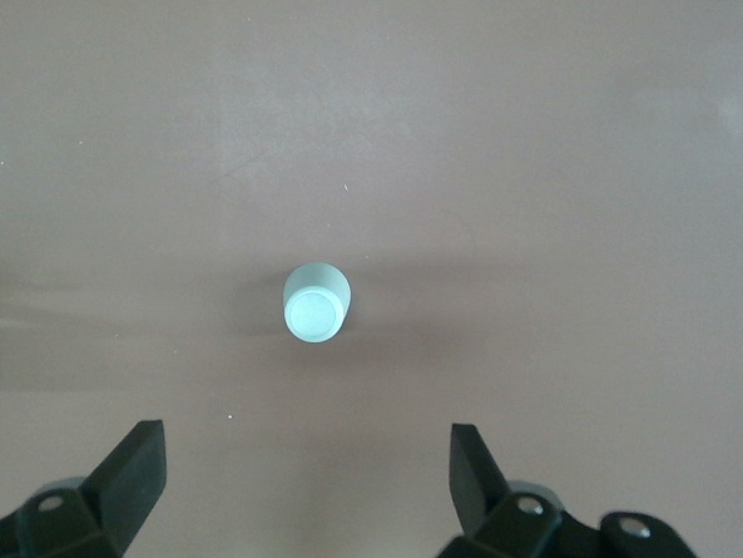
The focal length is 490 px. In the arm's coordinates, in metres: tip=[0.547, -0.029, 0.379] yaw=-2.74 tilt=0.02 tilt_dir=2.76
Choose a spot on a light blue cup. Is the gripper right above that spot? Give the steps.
Light blue cup: pixel (315, 289)
Where the gripper would land: (327, 275)
Offset right in the image ≈ -0.012 m
Offset up in the image ≈ -0.006 m
Image right, in the arm's axes = (cos(yaw), sin(yaw)) = (cos(-2.74), sin(-2.74)) = (-0.920, -0.391)
Image up, in the arm's axes = (-sin(yaw), cos(yaw)) = (0.391, -0.920)
Move = offset right × image right + offset up × image up = -0.012 × (-0.920, -0.391) + (-0.006) × (0.391, -0.920) = (0.009, 0.010) m
Goal = tip + move = (0.547, -0.029) + (0.009, 0.010) = (0.556, -0.019) m
Length of the move = √(0.009² + 0.010²) = 0.013 m
Lined up (within 0.02 m)? 0.013 < 0.02, so yes
